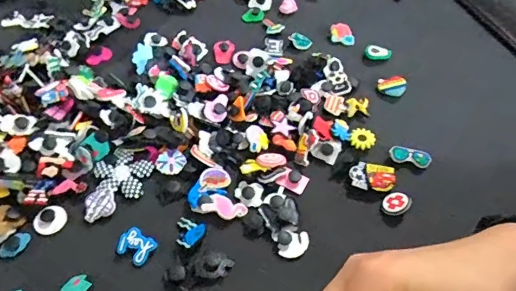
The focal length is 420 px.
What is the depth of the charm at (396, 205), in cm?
36.0
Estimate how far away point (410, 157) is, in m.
0.387
